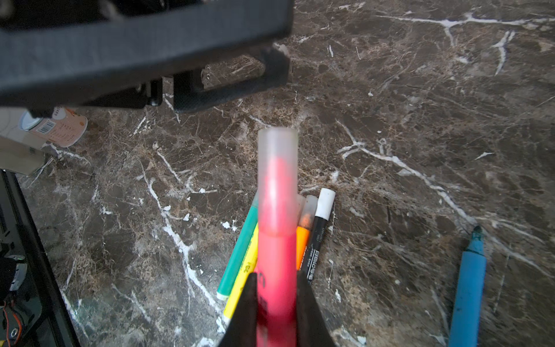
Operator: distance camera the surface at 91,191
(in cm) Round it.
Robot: I'd say 34cm.
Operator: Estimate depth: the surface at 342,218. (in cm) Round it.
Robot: I'd say 22cm.
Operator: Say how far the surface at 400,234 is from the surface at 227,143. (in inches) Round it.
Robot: I'd say 10in.
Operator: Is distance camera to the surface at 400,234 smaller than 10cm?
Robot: no
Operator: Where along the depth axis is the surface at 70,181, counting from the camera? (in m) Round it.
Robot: The camera is 0.37m from the surface at 70,181.
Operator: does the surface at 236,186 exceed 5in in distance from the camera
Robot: yes
